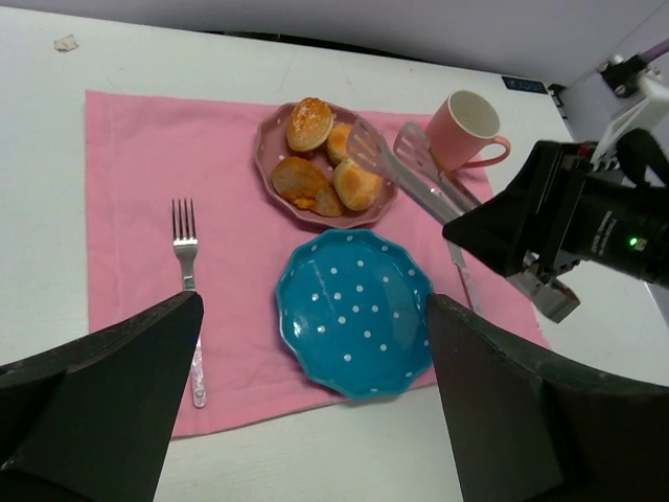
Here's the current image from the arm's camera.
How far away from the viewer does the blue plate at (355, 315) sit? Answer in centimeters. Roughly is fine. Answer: Close to 47 centimeters.
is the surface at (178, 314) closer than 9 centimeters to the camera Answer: No
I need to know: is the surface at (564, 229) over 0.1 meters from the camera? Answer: Yes
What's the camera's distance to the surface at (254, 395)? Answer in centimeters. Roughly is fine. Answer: Around 40 centimeters.
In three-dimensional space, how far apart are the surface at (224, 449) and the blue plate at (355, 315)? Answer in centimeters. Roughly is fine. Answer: My estimate is 19 centimeters.
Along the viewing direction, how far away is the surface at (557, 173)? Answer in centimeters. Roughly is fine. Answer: It's roughly 28 centimeters from the lens.
